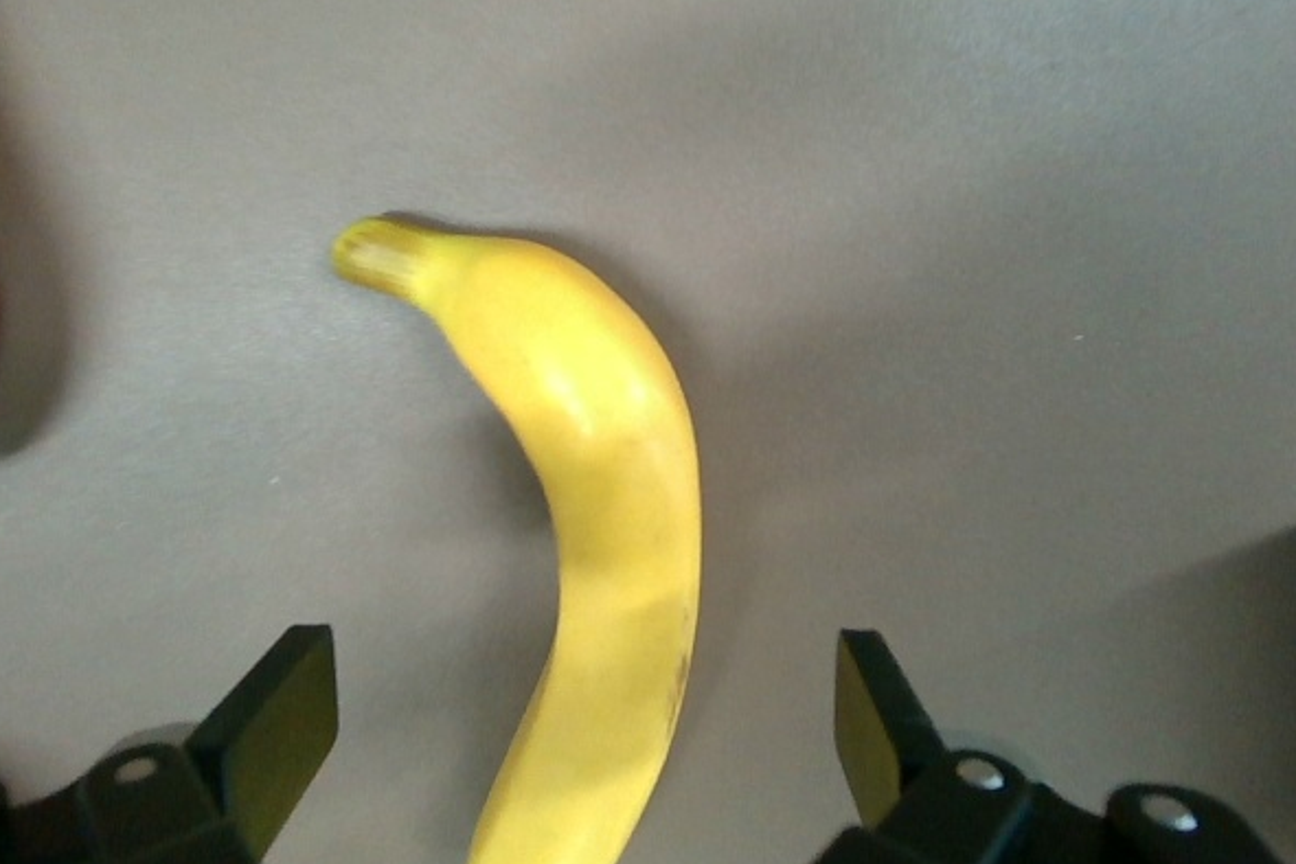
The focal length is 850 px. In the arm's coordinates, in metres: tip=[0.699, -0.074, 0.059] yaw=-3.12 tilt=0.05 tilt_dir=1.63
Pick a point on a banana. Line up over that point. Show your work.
Banana: at (588, 520)
Where the gripper would land: (592, 616)
Gap right in the image ≈ 0.000 m
Gap up in the image ≈ 0.022 m
Image right, in the arm's axes = (cos(yaw), sin(yaw)) = (cos(-3.12), sin(-3.12)) = (-1.000, -0.022)
Image up, in the arm's axes = (-sin(yaw), cos(yaw)) = (0.022, -1.000)
Move = gap right × image right + gap up × image up = 0.000 × (-1.000, -0.022) + 0.022 × (0.022, -1.000) = (0.000, -0.022) m
Goal = tip + move = (0.699, -0.074) + (0.000, -0.022) = (0.699, -0.096) m
Length of the move = √(0.000² + (-0.022)²) = 0.022 m
Already lined up (within 0.02 m)? 0.022 ≥ 0.02, so no
